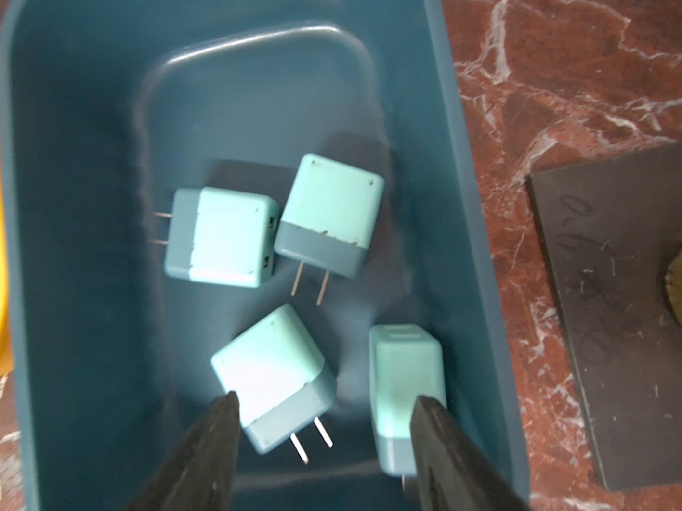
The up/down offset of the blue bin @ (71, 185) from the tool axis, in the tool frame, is 1.6 inches up.
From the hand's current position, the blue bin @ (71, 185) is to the left.
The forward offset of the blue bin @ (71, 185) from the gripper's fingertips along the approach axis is 2.8 inches.
